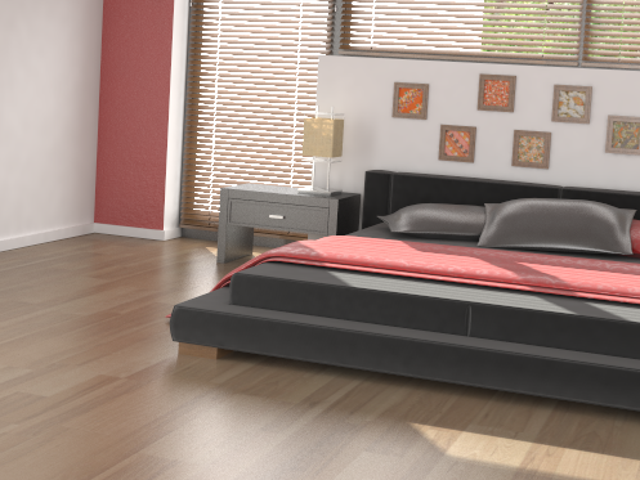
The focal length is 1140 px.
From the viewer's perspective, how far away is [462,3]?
6527mm

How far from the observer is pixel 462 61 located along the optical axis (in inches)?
259

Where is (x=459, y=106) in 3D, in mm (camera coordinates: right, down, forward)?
(772, -744, 6316)

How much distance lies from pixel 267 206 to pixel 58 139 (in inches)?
56.6

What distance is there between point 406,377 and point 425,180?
87.4 inches

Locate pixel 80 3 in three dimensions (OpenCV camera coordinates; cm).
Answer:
(-146, -144, 687)

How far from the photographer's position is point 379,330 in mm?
4084

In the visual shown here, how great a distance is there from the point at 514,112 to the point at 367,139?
85 cm

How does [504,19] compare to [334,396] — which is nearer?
[334,396]

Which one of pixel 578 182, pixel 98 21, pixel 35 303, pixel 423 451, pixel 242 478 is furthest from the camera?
pixel 98 21

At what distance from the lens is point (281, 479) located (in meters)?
3.07

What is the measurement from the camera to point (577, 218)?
5.43 meters

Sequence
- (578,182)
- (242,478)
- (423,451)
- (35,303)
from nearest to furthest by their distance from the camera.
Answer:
(242,478) < (423,451) < (35,303) < (578,182)

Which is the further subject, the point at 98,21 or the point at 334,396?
the point at 98,21

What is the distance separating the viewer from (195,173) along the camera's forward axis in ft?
23.7

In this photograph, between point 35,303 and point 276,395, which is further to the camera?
point 35,303

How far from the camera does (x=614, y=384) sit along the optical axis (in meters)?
3.77

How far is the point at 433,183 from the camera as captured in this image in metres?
6.22

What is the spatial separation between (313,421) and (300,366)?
2.22 ft

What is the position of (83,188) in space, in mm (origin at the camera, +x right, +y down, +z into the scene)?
(-1486, -324, 7137)

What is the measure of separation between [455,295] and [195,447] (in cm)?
129

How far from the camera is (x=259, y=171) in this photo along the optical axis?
7.09 metres

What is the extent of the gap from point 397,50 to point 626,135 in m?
1.44
